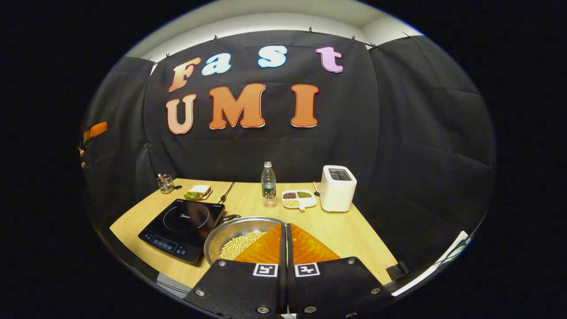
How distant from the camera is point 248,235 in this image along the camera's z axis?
377 millimetres

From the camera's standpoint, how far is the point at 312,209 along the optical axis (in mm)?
555

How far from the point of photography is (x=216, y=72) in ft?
2.165

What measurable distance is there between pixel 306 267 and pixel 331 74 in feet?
3.266

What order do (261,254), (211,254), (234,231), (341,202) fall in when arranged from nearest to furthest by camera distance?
(261,254)
(211,254)
(234,231)
(341,202)

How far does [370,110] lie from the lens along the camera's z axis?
0.746m

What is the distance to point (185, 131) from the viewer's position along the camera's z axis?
0.742 m

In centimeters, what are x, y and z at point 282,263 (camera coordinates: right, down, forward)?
(-0.1, 7.6, 7.2)

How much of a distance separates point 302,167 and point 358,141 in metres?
0.407

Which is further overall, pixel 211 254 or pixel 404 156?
pixel 404 156

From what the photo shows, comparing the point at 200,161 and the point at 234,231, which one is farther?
the point at 200,161

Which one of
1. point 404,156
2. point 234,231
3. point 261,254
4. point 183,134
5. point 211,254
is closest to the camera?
point 261,254

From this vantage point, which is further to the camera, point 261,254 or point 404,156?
point 404,156

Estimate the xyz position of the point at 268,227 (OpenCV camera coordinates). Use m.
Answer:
(-0.047, 0.222, 0.391)

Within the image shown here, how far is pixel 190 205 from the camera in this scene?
44.8cm

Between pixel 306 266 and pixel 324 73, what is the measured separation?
987mm

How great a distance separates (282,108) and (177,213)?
2.589 feet

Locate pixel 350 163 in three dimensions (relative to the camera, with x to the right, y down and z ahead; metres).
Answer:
(0.423, 0.002, 0.842)

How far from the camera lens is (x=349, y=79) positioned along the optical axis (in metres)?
0.700

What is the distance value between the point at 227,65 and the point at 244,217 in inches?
38.20

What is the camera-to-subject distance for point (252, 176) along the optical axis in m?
0.869

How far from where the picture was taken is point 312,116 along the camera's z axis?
2.574 feet

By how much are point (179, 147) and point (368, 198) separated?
136.5cm
